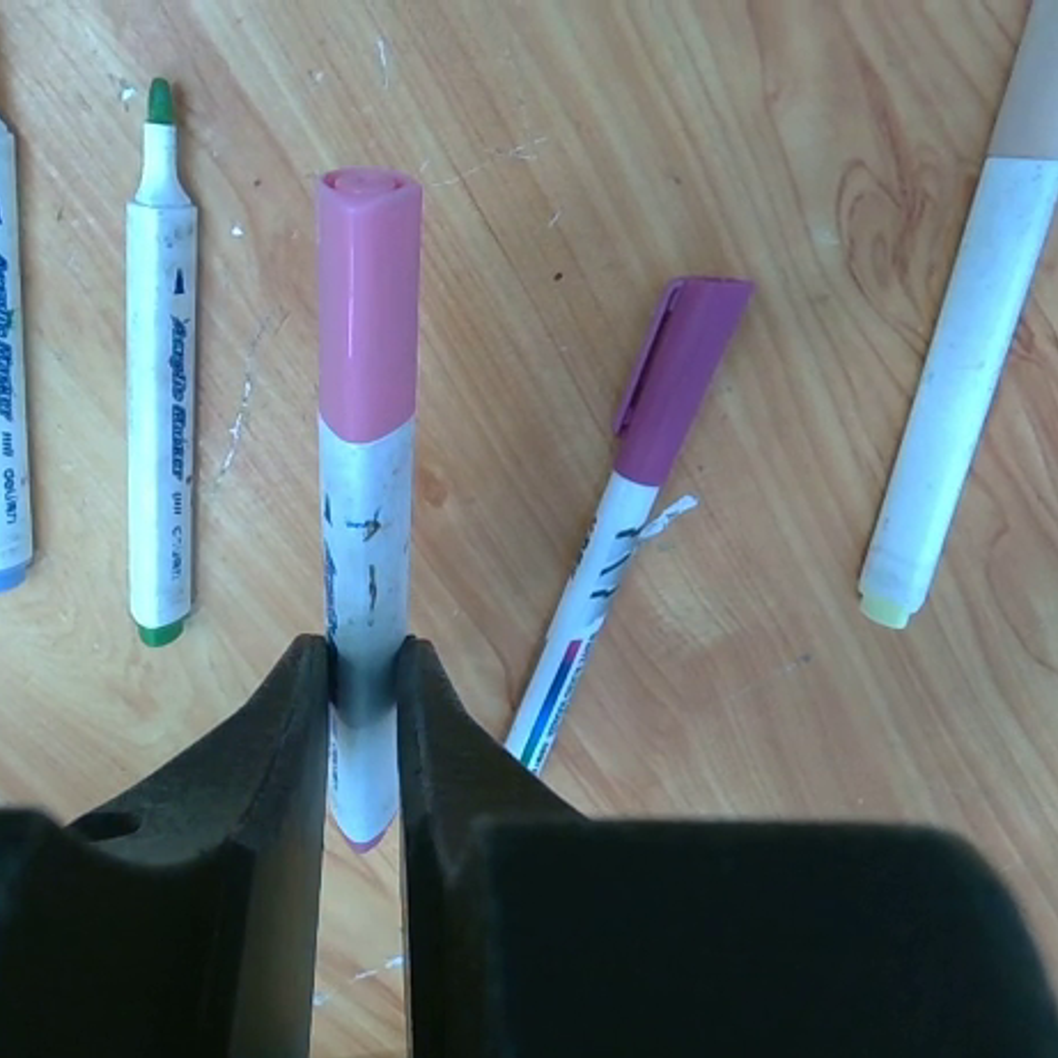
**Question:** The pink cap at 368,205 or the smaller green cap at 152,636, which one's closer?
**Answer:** the pink cap

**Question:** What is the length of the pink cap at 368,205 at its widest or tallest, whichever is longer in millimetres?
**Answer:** approximately 31 mm

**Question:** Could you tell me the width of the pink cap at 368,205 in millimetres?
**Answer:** approximately 11 mm

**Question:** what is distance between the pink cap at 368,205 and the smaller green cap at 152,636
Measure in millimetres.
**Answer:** approximately 125 mm

